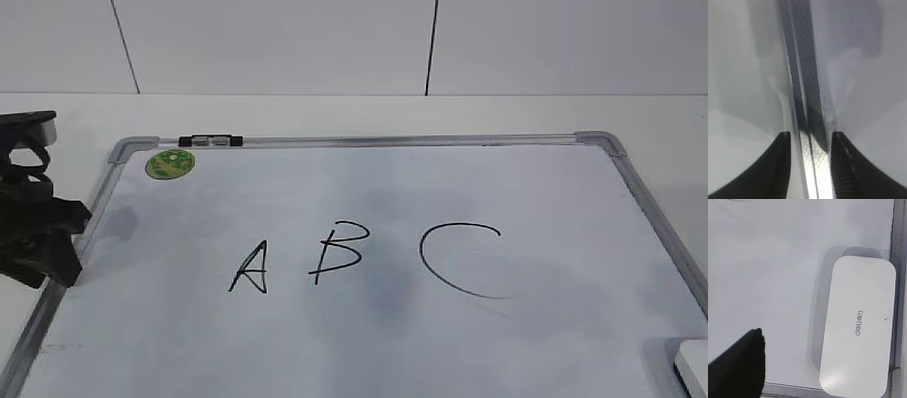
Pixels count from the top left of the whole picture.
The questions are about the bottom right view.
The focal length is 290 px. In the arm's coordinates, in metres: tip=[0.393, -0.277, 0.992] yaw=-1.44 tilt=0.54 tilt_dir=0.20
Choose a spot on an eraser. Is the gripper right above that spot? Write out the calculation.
Eraser: at (858, 327)
Where the gripper would land: (839, 331)
Error right in the image: about 0.018 m
Error up in the image: about 0.004 m
Image right, in the arm's axes = (cos(yaw), sin(yaw)) = (cos(-1.44), sin(-1.44)) = (0.130, -0.991)
Image up, in the arm's axes = (-sin(yaw), cos(yaw)) = (0.991, 0.130)
Move = error right * image right + error up * image up = 0.018 * (0.130, -0.991) + 0.004 * (0.991, 0.130) = (0.006, -0.017) m
New position = tip + move = (0.393, -0.277) + (0.006, -0.017) = (0.399, -0.294) m
Distance to move = sqrt(0.006^2 + (-0.017)^2) = 0.018 m
Lined up (within 0.02 m)? 0.018 < 0.02, so yes
